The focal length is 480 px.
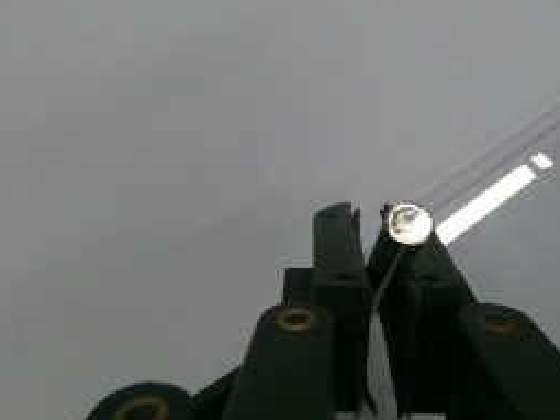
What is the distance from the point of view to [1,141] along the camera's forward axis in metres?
0.150

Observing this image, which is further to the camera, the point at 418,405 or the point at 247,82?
the point at 247,82

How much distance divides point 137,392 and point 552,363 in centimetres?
5.4

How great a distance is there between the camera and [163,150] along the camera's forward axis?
14.7 centimetres

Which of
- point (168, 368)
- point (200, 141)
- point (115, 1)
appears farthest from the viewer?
point (115, 1)

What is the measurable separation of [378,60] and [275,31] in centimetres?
3.7

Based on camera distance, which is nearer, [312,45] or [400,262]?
[400,262]

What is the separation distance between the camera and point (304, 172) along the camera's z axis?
14.3 centimetres

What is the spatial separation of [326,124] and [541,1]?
9.9 cm

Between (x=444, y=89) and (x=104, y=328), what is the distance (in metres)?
0.125

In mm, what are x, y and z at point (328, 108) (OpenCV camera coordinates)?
(16, -32, 152)

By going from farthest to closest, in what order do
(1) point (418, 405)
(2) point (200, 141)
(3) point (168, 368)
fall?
(2) point (200, 141) → (3) point (168, 368) → (1) point (418, 405)

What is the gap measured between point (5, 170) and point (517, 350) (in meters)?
0.143

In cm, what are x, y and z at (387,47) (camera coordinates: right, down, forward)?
(3.7, -5.6, 16.3)

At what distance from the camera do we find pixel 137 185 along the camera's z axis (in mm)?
143

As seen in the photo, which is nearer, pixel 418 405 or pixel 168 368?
pixel 418 405

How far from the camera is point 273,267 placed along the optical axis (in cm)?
13.1

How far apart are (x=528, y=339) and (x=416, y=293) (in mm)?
18

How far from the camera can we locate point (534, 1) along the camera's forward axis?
170 millimetres

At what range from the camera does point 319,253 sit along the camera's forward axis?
88 mm

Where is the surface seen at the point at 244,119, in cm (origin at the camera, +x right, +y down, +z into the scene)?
(-1.1, -2.8, 15.1)

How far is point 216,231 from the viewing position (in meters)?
0.136

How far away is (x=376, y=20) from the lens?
0.550 ft
